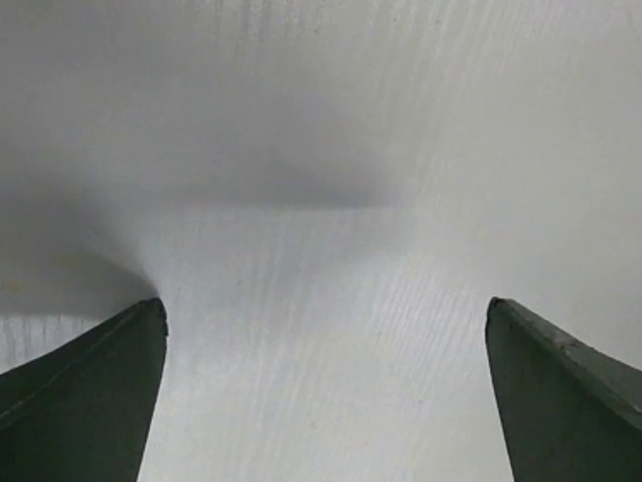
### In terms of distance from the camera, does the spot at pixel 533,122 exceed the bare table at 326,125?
Yes.

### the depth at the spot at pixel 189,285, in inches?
5.9 in.

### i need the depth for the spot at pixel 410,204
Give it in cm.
16.8 cm.

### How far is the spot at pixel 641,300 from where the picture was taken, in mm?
246 mm.

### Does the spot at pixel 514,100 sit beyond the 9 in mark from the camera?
No.

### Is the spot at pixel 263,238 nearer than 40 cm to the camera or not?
Yes.

